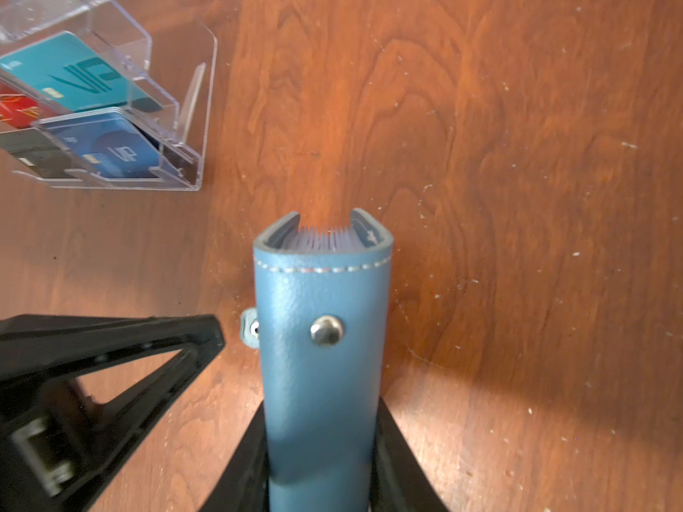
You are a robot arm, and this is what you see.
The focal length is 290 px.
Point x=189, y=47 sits 20.4 cm from the camera.
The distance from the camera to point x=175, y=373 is 12.5 cm.
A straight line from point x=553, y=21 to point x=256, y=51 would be 15.9 cm long.
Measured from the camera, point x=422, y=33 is 14.7 cm away.
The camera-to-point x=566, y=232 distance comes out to 12.5 cm.
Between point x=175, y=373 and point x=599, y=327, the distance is 17.6 cm.
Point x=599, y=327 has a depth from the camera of 12.0 cm.
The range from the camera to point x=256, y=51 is 18.3 cm.
